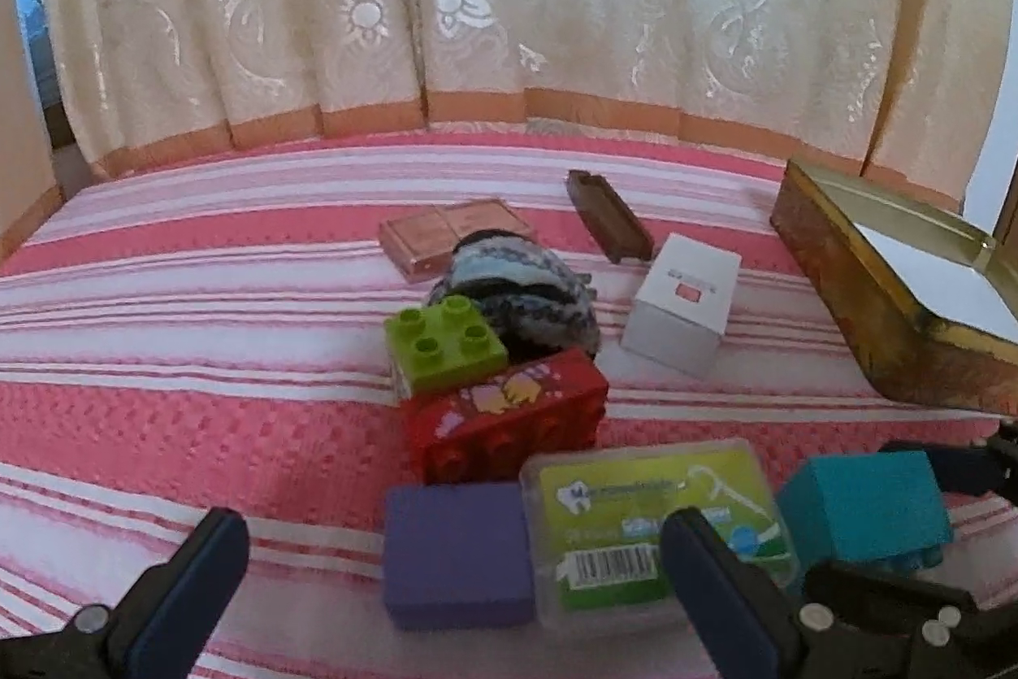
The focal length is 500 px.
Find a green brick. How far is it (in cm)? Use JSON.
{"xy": [444, 340], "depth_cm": 15.7}
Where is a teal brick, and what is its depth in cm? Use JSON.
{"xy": [866, 519], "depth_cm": 10.6}
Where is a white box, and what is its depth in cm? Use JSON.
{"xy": [683, 303], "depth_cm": 19.0}
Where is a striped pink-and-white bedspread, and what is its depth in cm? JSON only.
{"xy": [143, 433], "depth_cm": 17.7}
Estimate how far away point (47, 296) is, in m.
0.261
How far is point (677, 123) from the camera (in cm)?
40.7
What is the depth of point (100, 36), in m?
0.308
